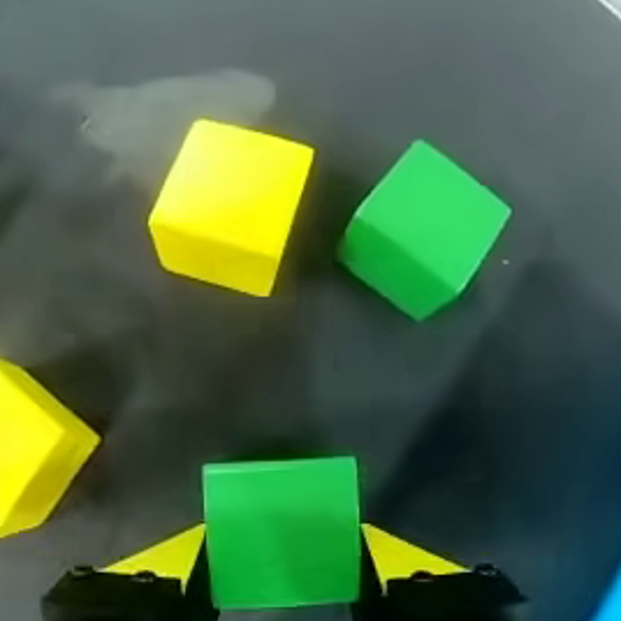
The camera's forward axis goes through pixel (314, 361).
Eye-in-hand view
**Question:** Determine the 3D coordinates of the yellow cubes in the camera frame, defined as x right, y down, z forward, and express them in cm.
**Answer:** (-1.6, -3.2, 9.8)

